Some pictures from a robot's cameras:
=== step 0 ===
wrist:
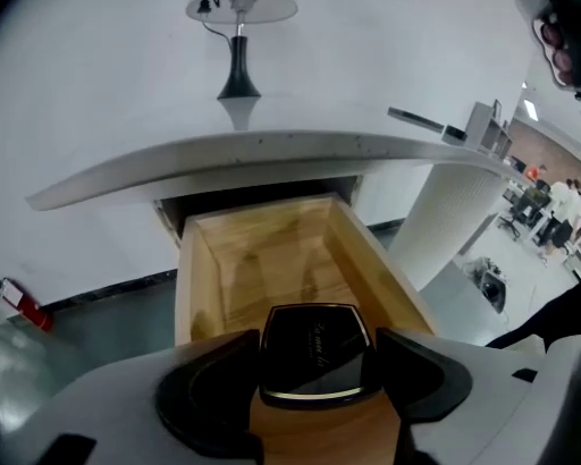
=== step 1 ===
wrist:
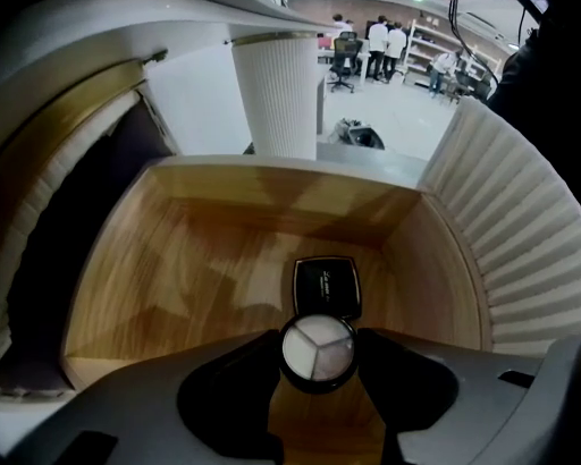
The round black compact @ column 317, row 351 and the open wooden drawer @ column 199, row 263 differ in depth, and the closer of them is the round black compact.
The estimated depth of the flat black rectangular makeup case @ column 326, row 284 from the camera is 6.7 inches.
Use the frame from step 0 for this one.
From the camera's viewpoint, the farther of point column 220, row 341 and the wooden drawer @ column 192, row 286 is the wooden drawer @ column 192, row 286.
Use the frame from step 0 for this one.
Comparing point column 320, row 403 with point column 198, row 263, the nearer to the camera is point column 320, row 403.
